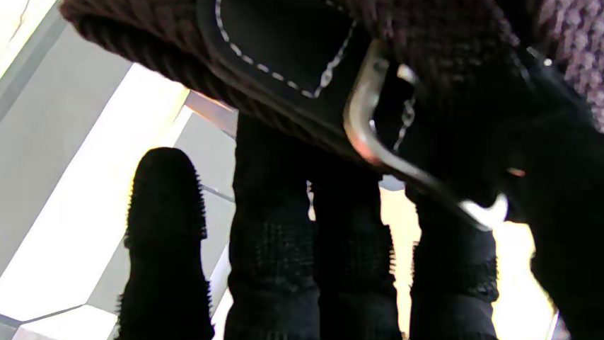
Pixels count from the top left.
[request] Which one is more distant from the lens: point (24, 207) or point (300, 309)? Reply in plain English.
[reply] Between point (24, 207) and point (300, 309), the more distant from the lens is point (24, 207).
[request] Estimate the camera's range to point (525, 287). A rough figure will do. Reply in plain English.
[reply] In this image, the depth of point (525, 287) is roughly 44 cm.
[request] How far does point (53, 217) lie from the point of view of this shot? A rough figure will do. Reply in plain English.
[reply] Relative to the camera, point (53, 217) sits at a depth of 36 cm.
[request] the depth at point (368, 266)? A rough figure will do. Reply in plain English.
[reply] The range from the camera to point (368, 266) is 11 cm.
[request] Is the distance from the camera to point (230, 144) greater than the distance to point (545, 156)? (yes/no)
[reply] yes
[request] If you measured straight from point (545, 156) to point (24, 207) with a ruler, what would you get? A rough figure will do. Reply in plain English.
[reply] From point (545, 156) to point (24, 207) it is 41 cm.
